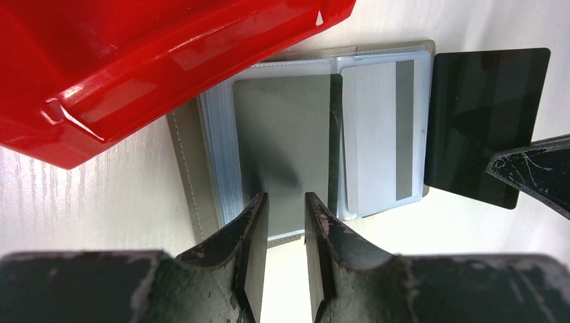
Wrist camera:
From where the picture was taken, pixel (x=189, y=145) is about 13.1 cm away.
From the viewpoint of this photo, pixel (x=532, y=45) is 22.4 cm away.
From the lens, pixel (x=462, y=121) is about 16.7 cm away.
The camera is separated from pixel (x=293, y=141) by 14.3 cm.
